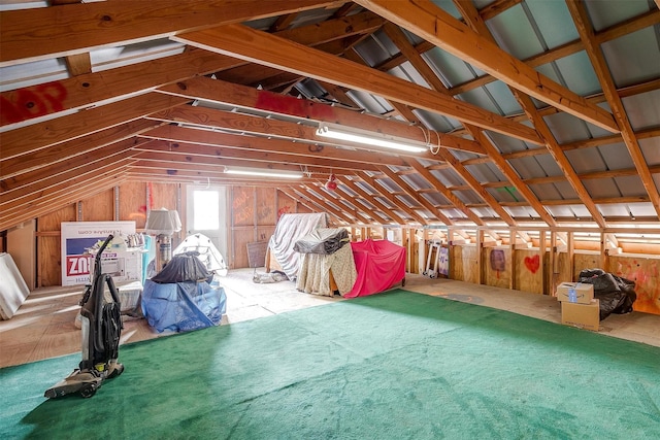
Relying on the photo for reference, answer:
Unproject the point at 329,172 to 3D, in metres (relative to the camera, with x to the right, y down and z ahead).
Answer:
(-0.01, -1.04, 7.12)

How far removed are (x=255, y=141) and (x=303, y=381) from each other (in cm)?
317

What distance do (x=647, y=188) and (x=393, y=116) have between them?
10.7ft

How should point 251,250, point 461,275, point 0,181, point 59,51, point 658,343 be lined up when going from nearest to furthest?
point 59,51 < point 0,181 < point 658,343 < point 461,275 < point 251,250

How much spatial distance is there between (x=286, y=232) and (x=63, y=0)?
21.4 ft

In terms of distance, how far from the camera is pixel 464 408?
2420mm

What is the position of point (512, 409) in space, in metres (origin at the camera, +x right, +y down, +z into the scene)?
(1.35, 1.40, 2.40)

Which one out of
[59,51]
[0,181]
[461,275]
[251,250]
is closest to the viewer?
[59,51]

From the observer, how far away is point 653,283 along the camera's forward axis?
15.5 ft

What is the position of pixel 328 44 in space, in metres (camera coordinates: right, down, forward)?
(-0.02, -2.07, 3.84)

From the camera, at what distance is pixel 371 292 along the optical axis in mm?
6086

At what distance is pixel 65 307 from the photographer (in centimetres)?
548

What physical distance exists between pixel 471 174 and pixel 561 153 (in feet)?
4.96

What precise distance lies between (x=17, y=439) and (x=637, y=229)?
7.26 metres

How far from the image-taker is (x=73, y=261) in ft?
24.1

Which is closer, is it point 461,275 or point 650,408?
point 650,408

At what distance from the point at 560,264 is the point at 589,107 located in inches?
143

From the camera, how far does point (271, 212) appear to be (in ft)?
34.2

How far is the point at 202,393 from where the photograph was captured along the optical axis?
2711mm

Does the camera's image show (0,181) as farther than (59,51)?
Yes

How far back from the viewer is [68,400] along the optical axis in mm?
2646

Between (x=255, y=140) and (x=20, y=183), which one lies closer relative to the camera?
(x=20, y=183)

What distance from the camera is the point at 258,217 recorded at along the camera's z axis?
10.2 m
